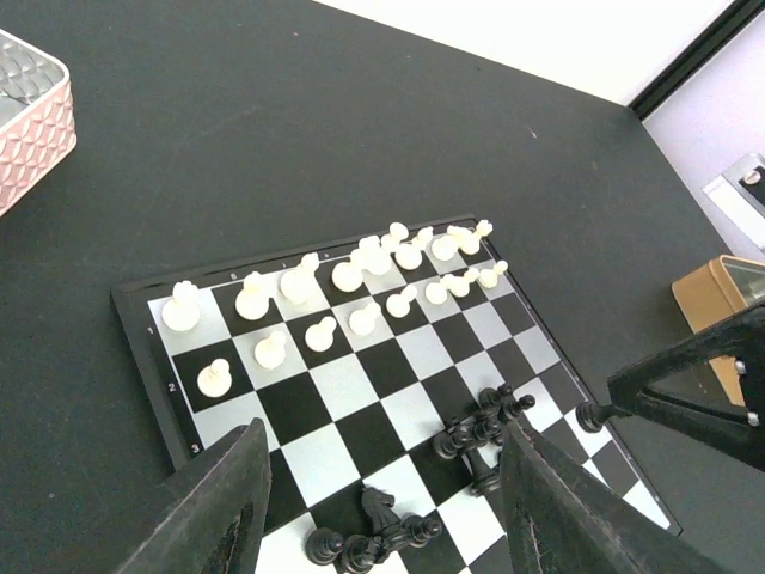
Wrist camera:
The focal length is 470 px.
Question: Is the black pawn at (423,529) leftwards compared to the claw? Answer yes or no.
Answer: No

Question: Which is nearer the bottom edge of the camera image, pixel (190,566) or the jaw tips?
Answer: Pixel (190,566)

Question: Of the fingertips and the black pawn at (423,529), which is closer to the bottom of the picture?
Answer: The black pawn at (423,529)

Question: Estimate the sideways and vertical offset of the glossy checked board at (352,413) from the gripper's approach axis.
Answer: Left 2.0cm / down 10.0cm

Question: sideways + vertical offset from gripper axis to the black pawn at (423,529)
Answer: Right 1.7cm / down 12.7cm

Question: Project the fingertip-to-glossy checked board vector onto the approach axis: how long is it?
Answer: Roughly 13.0cm

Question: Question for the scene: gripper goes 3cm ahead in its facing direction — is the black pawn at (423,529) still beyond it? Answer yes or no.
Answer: Yes

